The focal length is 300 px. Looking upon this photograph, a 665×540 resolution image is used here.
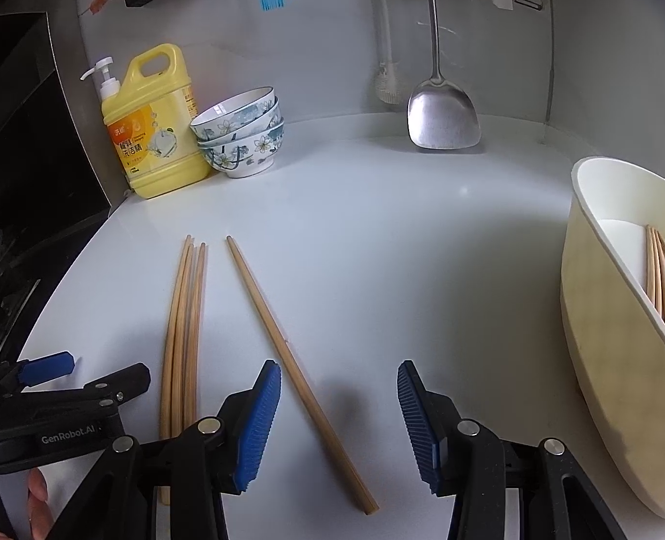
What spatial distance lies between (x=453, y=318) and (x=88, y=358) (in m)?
0.28

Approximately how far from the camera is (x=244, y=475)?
6.4 cm

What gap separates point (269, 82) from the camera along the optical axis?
14.65 inches

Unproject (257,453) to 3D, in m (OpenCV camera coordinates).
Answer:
(-0.024, 0.057, 0.080)

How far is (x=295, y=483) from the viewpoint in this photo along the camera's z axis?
0.358ft

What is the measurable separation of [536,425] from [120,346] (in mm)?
279

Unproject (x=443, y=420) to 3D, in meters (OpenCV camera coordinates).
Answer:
(0.033, 0.044, 0.076)

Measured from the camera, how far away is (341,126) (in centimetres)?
41.2

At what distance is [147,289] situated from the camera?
23.1cm

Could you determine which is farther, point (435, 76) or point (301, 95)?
point (301, 95)

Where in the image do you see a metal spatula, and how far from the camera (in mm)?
(442, 111), 318 mm

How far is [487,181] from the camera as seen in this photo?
292 millimetres

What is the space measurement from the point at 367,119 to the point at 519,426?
422mm

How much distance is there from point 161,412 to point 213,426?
10.1 cm

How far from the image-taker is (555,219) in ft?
0.75

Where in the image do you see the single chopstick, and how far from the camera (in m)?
(289, 354), 0.161 m

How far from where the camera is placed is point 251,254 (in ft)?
0.79

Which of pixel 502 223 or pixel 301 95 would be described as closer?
pixel 502 223

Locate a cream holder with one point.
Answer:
[629, 358]
